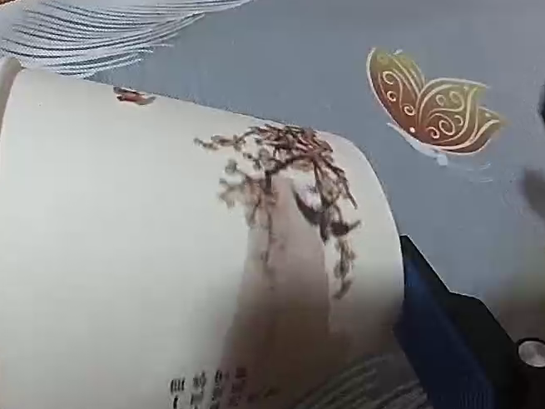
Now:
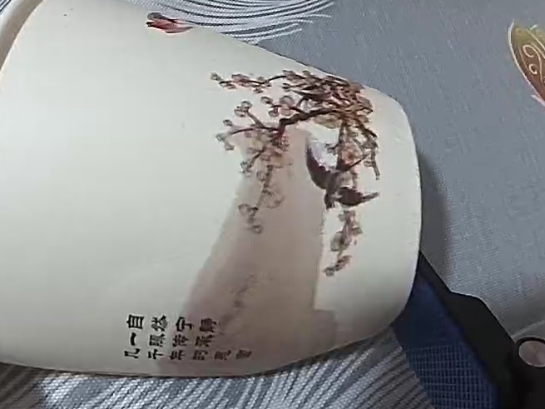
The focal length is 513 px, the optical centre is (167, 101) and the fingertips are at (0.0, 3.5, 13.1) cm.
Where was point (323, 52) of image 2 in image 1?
[160, 83]
